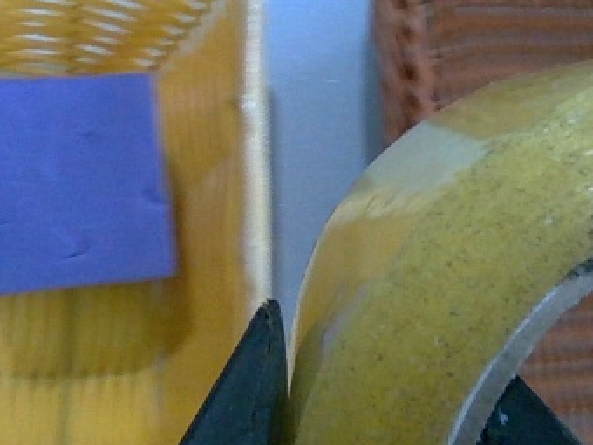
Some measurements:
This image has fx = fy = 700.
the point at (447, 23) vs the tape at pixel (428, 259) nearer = tape at pixel (428, 259)
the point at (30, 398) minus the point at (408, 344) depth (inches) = 6.4
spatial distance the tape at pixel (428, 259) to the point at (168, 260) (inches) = 5.3
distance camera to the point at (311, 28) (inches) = 11.1
